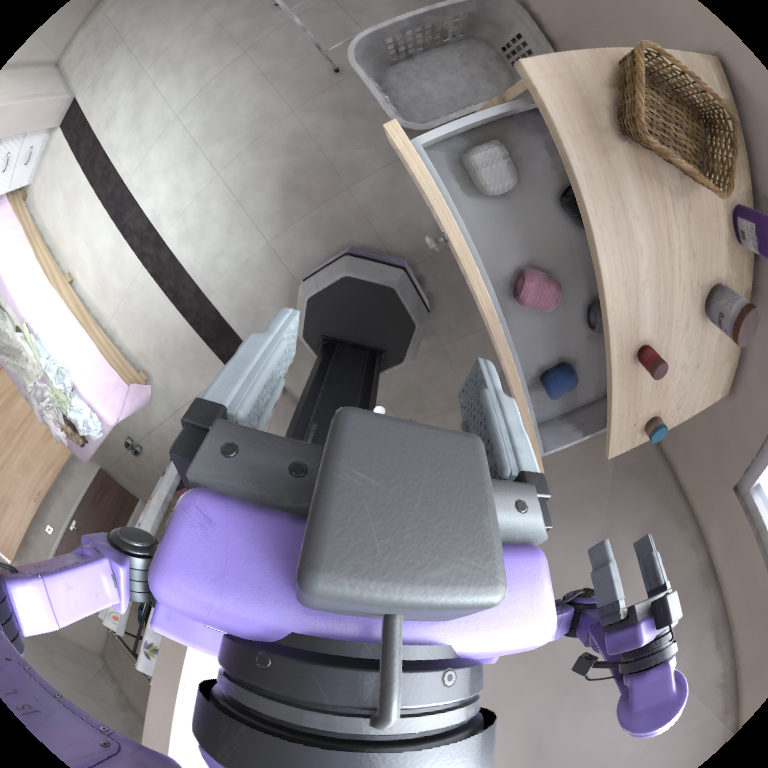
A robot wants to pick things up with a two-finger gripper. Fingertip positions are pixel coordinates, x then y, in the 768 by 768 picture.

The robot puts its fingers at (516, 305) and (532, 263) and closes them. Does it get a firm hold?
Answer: Yes

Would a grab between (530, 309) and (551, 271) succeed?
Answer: No

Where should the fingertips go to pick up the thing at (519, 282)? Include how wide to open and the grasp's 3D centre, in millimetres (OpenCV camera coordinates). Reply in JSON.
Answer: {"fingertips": [[526, 309], [545, 267]], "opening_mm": 88, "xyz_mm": [273, -171, 470]}

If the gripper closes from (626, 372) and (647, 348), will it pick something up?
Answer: No

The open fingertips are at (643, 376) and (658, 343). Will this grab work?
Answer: Yes

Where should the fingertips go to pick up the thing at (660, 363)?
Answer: [[641, 372], [661, 349]]

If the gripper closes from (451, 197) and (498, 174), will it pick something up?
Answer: No

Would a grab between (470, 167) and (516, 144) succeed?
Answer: No

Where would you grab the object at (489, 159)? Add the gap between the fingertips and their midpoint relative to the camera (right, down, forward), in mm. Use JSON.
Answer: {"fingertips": [[463, 177], [512, 157]], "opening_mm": 87, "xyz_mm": [158, -330, 351]}

